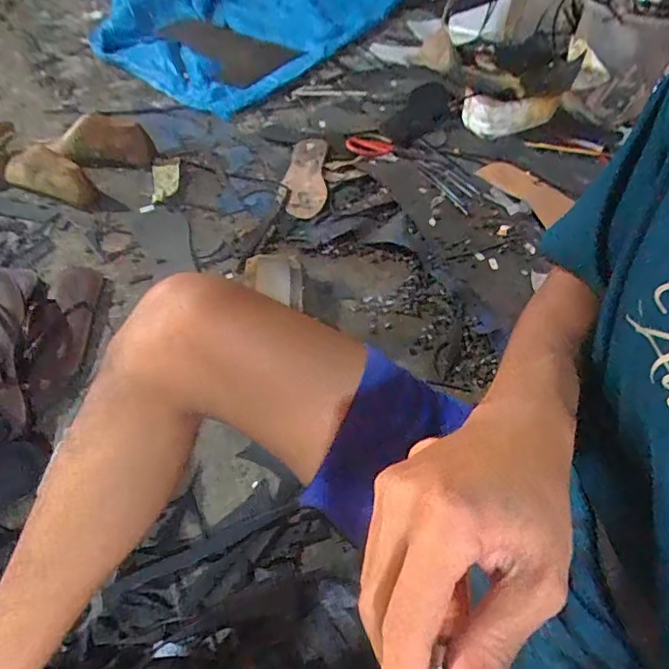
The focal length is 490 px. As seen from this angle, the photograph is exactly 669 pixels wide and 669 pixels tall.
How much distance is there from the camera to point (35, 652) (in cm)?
37.0

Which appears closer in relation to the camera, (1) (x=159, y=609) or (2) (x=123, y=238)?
(1) (x=159, y=609)

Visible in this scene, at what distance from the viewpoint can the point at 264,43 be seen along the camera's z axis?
1400 mm

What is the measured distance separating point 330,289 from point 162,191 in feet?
1.259

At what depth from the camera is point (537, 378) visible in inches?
10.84

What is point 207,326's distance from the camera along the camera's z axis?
1.152ft

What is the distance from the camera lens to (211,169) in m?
0.960

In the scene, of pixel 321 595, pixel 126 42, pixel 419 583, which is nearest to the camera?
pixel 419 583

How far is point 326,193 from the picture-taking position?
968 mm

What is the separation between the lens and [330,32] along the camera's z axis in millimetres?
1668

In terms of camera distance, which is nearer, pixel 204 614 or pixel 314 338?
pixel 314 338

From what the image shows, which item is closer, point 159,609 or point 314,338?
point 314,338

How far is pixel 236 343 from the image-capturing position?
0.354 metres

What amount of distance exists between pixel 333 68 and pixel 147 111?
0.571 metres

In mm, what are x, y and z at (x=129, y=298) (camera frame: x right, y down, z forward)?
(-322, -57, 774)

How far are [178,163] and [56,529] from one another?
0.764m

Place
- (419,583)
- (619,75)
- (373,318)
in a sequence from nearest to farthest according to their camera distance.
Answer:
1. (419,583)
2. (373,318)
3. (619,75)

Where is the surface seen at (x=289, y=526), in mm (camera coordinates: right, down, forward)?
(-51, 214, 550)

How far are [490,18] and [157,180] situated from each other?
1160 mm

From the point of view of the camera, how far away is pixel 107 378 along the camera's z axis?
0.371 meters

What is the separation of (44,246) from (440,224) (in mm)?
677

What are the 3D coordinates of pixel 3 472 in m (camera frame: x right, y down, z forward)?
(-0.357, 0.149, 0.532)

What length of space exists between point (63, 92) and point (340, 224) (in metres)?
0.710
